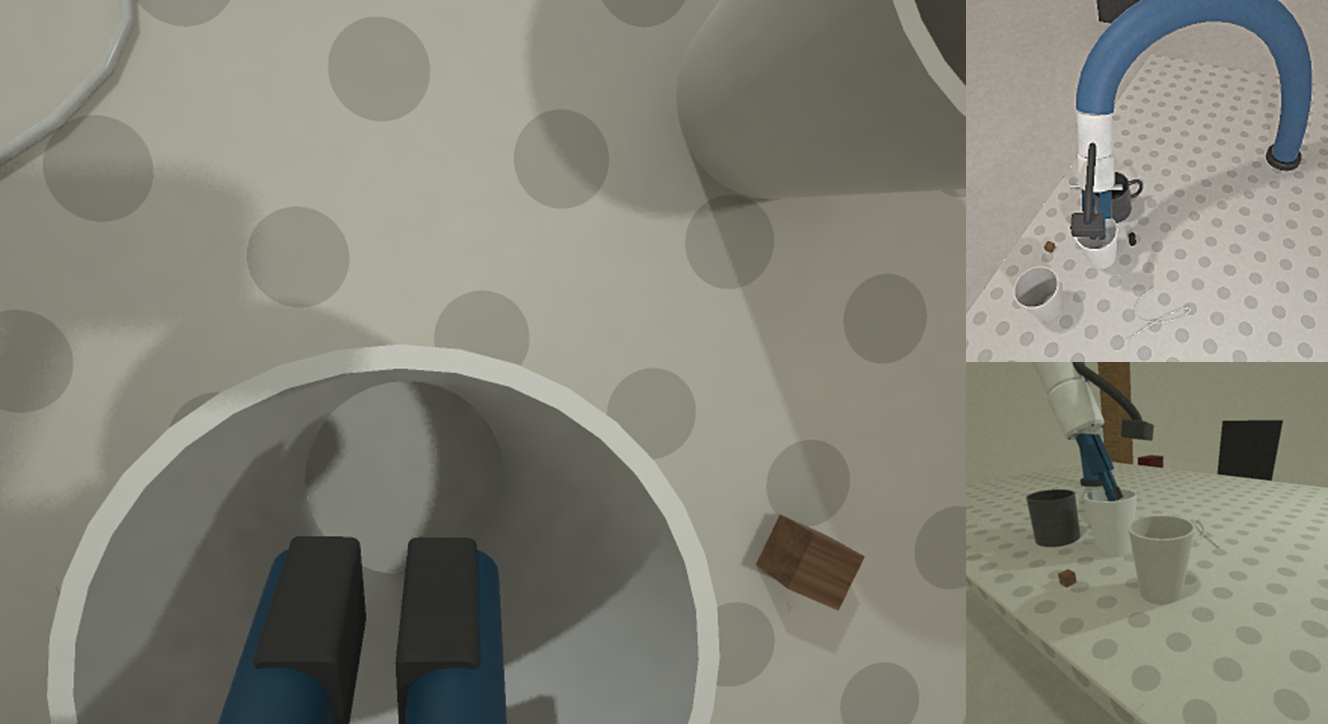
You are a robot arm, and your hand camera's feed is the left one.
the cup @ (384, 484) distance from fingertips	88 mm.
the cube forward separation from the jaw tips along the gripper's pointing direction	63 mm.
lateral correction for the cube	Right.
